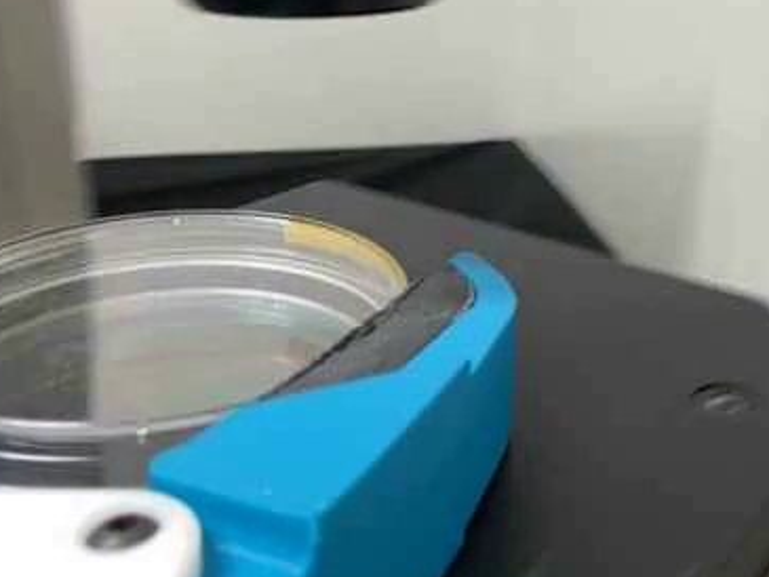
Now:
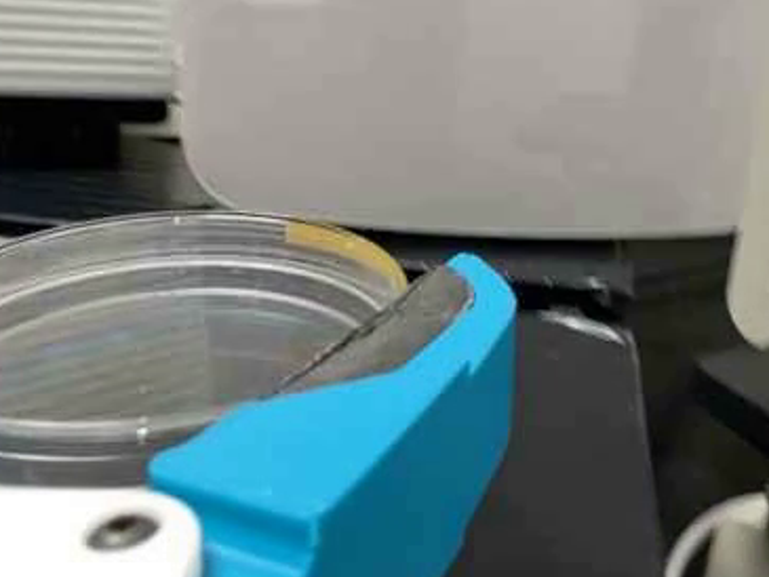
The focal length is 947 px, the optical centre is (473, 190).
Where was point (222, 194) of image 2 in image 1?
out of view
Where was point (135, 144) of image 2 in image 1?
out of view
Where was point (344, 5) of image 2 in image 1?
out of view
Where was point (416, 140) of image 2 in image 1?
out of view
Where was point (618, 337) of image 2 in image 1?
out of view
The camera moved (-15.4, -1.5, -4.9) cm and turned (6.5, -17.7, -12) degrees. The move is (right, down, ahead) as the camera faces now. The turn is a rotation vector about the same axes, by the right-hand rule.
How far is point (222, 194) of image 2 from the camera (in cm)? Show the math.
Same point in image 1: out of view, so can't triangulate
Depth ≈ 39.5 cm
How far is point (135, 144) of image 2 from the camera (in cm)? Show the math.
Same point in image 1: out of view, so can't triangulate
Depth ≈ 54.4 cm
